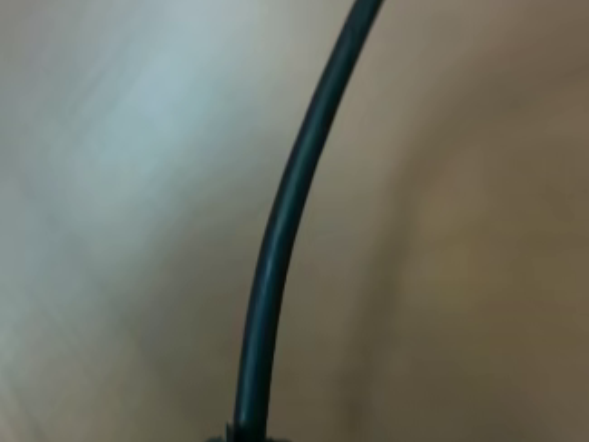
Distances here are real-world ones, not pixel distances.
1. If I drew a straight line from the spot at pixel (376,134) to the spot at pixel (579,296), how long would it be?
8.2cm
2. how far is the spot at pixel (455,133) from the spot at pixel (564,24) in real life
5.6cm
3. For this image, determine the depth of the spot at pixel (151,332).
18.2cm
4. distance from camera to the spot at pixel (350,397)?
17.8cm
5. Estimate the camera's range to the spot at pixel (211,13).
21.2cm
6. Find the distance between the spot at pixel (455,133) and the camera.
20.1cm
7. I need the actual distance from the spot at pixel (151,332) to the spot at pixel (350,397), not the on-screen one.
6.5cm
